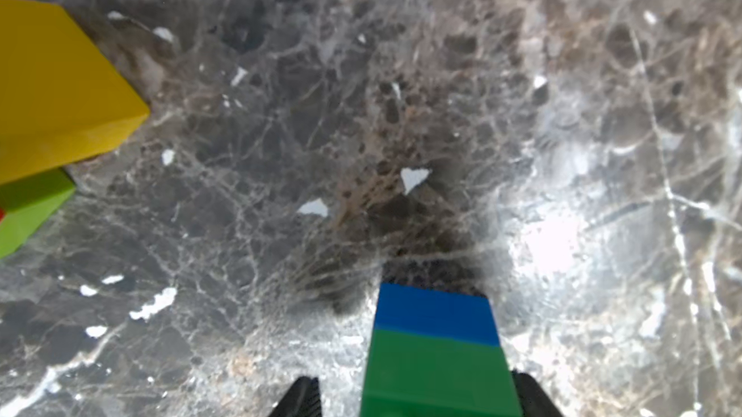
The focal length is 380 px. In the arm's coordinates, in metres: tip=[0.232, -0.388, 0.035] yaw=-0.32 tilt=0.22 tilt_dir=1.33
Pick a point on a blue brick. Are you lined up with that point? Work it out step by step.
Blue brick: pixel (415, 310)
Where the gripper would land: (408, 336)
Error right in the picture ≈ 0.001 m
Error up in the picture ≈ 0.015 m
Picture right, in the arm's axes = (cos(yaw), sin(yaw)) = (cos(-0.32), sin(-0.32)) = (0.949, -0.315)
Picture up, in the arm's axes = (-sin(yaw), cos(yaw)) = (0.315, 0.949)
Move = error right * picture right + error up * picture up = 0.001 * (0.949, -0.315) + 0.015 * (0.315, 0.949) = (0.006, 0.014) m
Goal = tip + move = (0.232, -0.388) + (0.006, 0.014) = (0.238, -0.374) m
Distance to move = sqrt(0.006^2 + 0.014^2) = 0.015 m
Lined up (within 0.02 m)? 0.015 < 0.02, so yes
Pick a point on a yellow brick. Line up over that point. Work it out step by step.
Yellow brick: pixel (6, 53)
Where the gripper would land: (408, 336)
Error right in the picture ≈ -0.079 m
Error up in the picture ≈ 0.075 m
Picture right, in the arm's axes = (cos(yaw), sin(yaw)) = (cos(-0.32), sin(-0.32)) = (0.949, -0.315)
Picture up, in the arm's axes = (-sin(yaw), cos(yaw)) = (0.315, 0.949)
Move = error right * picture right + error up * picture up = -0.079 * (0.949, -0.315) + 0.075 * (0.315, 0.949) = (-0.051, 0.096) m
Goal = tip + move = (0.232, -0.388) + (-0.051, 0.096) = (0.181, -0.292) m
Distance to move = sqrt((-0.051)^2 + 0.096^2) = 0.109 m
Lined up before the move (within 0.02 m)? 0.109 >= 0.02, so no
